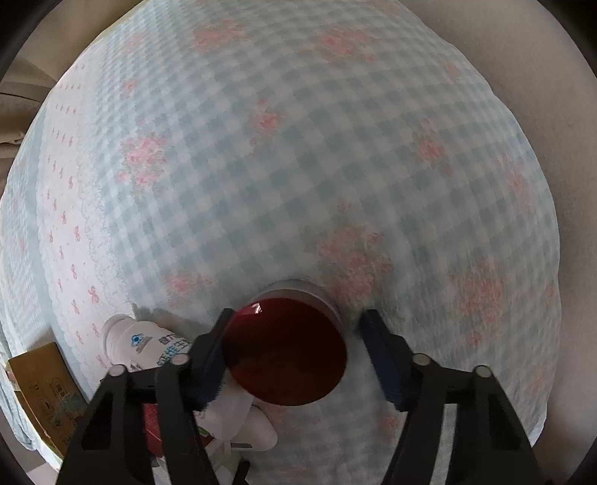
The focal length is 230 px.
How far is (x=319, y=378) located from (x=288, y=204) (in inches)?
3.36

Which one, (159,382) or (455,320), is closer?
(159,382)

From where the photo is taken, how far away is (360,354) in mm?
114

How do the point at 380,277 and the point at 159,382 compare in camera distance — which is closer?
the point at 159,382

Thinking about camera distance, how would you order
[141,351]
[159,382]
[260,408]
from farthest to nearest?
[260,408]
[141,351]
[159,382]

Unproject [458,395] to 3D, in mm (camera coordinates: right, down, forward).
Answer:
(58, 54, 53)

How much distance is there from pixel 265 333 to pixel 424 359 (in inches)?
2.53

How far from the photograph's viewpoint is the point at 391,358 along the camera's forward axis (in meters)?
0.075

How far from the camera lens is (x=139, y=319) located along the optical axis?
128 mm

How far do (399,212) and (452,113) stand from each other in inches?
3.37

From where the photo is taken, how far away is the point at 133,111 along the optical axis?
5.16 inches

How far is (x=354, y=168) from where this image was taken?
11.4cm

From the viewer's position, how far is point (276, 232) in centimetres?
11.7

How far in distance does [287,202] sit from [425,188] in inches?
3.02

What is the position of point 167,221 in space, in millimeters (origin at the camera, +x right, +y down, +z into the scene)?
(-81, -14, 125)

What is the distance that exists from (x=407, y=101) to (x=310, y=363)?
0.508 ft

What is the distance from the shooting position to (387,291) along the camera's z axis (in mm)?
112

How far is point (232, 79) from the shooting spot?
12.2 cm

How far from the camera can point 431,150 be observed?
109 mm

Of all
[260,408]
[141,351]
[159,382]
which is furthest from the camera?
[260,408]

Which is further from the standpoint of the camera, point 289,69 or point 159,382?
point 289,69

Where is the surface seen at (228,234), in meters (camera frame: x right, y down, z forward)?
(-0.038, -0.005, 0.120)

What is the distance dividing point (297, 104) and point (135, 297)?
166mm
